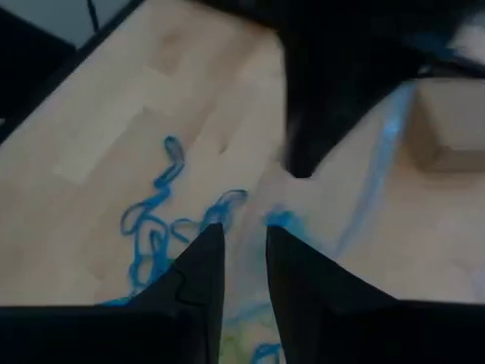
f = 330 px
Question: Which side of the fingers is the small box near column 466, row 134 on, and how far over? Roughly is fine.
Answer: 11 inches to the right

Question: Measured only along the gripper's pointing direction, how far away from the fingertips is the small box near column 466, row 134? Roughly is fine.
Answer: 11 inches

